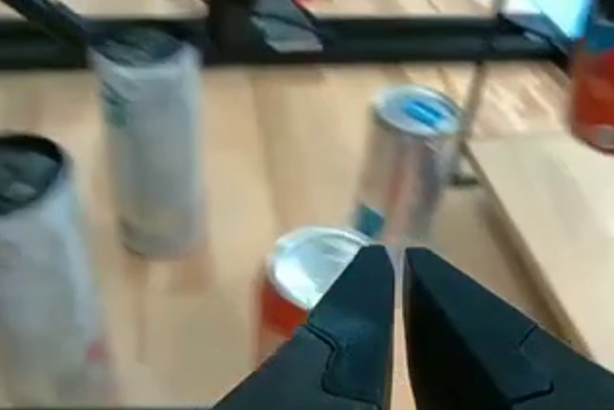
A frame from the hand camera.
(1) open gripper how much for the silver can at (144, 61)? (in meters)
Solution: That'd be about 0.056 metres.
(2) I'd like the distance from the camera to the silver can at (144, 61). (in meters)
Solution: Roughly 0.352 metres.
